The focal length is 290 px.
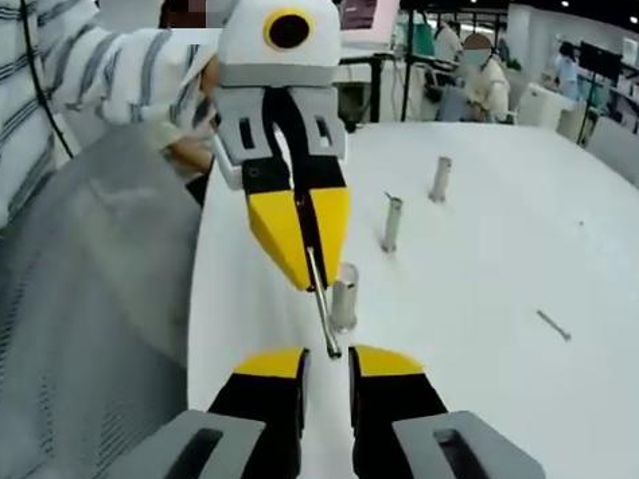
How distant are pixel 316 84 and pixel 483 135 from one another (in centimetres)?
67.3

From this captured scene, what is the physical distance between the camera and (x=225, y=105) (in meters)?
0.150

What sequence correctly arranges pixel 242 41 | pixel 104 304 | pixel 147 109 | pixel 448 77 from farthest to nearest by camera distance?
pixel 448 77 → pixel 147 109 → pixel 104 304 → pixel 242 41

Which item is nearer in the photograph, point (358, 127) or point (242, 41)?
point (242, 41)

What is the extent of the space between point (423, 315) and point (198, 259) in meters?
0.244

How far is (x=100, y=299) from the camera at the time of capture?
19.6 cm

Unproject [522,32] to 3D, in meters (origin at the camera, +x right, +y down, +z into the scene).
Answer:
(3.709, -3.665, 3.130)

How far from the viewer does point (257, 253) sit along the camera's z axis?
312mm

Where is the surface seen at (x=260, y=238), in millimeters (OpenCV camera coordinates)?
(-28, 0, 135)

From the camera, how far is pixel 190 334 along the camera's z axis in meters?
0.229

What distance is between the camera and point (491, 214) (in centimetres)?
36.3

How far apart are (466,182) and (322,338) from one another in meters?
0.366

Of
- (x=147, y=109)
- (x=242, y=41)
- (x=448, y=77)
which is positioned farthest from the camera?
(x=448, y=77)

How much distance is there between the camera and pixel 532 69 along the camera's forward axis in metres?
3.265

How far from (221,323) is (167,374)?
0.246 feet

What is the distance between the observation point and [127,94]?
20.2 cm

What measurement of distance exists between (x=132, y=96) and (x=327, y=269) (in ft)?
0.813

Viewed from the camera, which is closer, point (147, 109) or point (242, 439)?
point (242, 439)

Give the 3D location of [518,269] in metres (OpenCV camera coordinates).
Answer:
(0.234, 0.039, 0.277)

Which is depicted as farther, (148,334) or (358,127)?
(358,127)

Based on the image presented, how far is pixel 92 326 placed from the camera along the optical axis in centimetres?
17.6

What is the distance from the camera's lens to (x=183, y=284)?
0.296 metres

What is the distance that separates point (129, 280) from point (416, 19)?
2.093 meters
